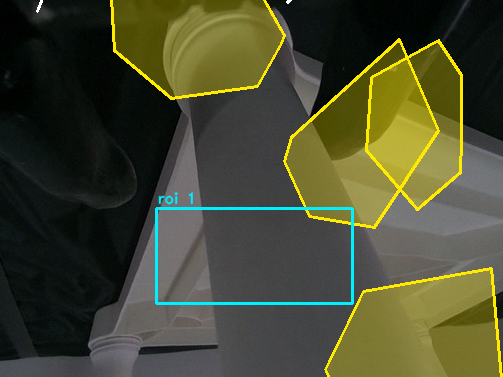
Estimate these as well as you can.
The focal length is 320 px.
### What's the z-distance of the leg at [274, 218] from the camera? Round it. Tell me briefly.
Its depth is about 2 inches.

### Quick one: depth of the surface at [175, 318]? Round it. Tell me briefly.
Roughly 13 inches from the viewpoint.

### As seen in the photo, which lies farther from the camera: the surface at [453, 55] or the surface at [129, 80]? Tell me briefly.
The surface at [453, 55] is further away.

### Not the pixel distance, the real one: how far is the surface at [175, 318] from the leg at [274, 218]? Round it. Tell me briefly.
Best guess: 12 inches.

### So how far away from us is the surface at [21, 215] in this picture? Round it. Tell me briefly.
About 8 inches.

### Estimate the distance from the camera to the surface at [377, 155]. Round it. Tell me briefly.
The depth is 8 inches.

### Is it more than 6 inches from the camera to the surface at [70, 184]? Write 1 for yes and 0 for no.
0

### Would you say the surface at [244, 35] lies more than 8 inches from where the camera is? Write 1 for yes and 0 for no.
0

